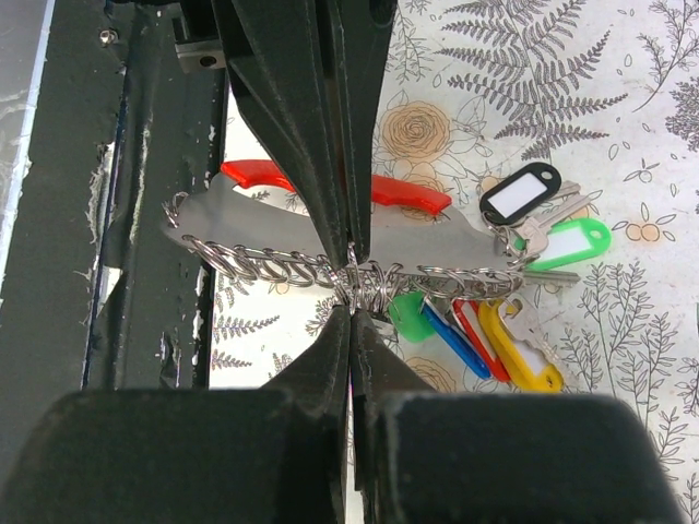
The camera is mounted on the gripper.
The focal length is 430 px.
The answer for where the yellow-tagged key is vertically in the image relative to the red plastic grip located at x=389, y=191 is down.
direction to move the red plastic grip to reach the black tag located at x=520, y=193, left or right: right
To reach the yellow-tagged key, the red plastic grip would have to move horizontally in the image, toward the right.
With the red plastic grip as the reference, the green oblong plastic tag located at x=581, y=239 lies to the right in the picture.
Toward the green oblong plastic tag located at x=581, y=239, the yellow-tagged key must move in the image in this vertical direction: up.
